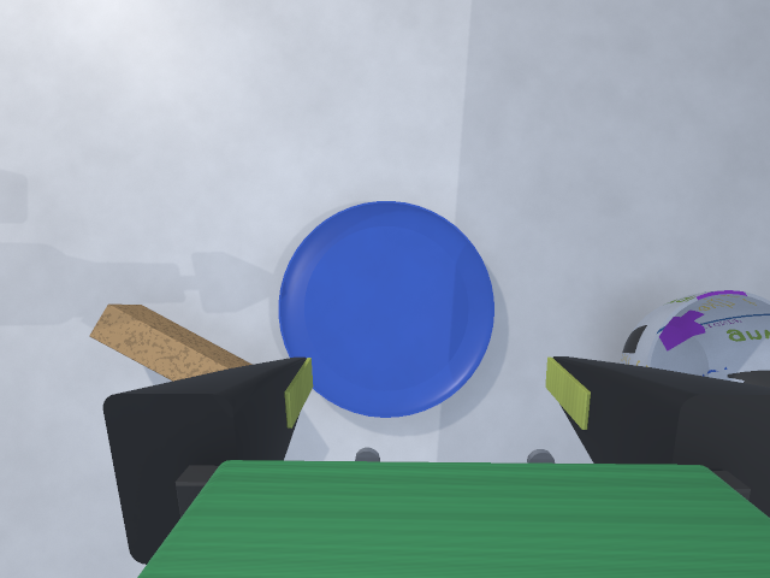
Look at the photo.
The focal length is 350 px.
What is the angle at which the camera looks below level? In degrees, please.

about 86°

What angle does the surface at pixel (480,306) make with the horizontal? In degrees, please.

about 27°

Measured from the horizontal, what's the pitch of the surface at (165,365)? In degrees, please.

about 0°

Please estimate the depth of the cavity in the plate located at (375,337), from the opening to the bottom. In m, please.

about 0.010m

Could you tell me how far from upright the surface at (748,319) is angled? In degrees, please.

about 17°

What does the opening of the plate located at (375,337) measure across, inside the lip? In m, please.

about 0.178m

